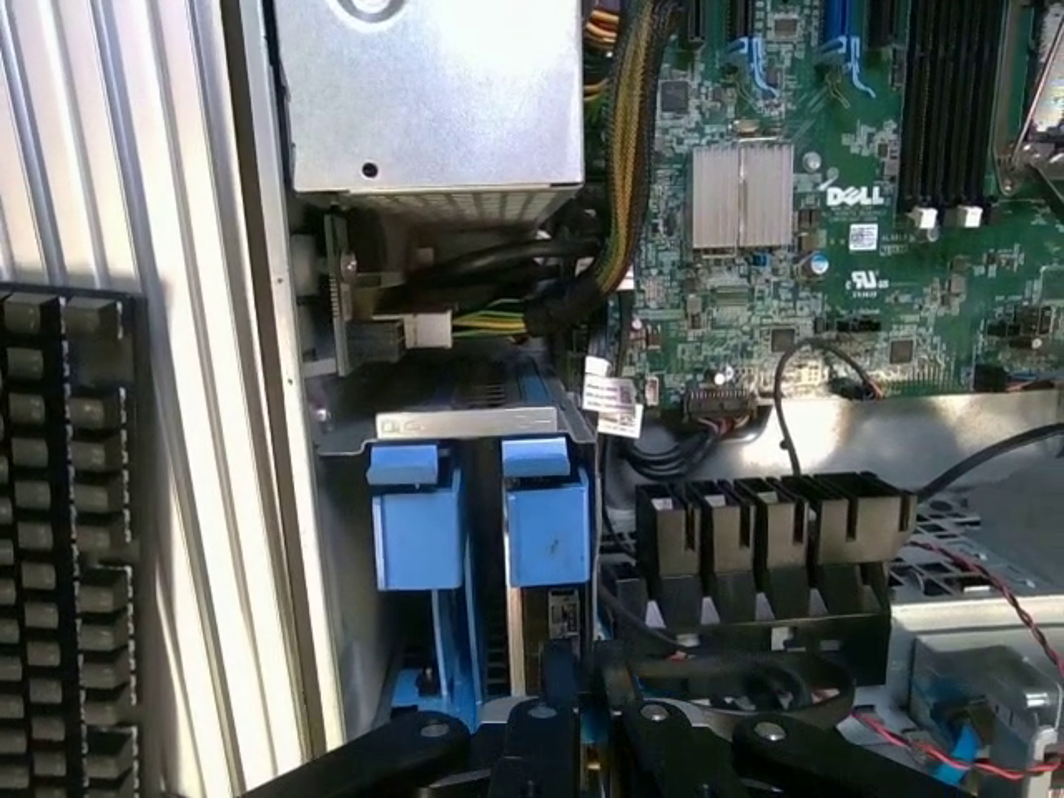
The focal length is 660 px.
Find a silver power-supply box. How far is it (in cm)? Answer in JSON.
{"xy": [434, 92], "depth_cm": 13.4}
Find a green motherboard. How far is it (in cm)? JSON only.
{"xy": [832, 200], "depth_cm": 28.4}
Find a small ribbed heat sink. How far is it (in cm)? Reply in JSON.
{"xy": [743, 190], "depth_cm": 27.3}
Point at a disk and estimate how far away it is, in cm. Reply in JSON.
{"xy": [549, 614], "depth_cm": 17.7}
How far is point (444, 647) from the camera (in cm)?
19.9
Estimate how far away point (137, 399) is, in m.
0.291
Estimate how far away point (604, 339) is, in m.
0.242
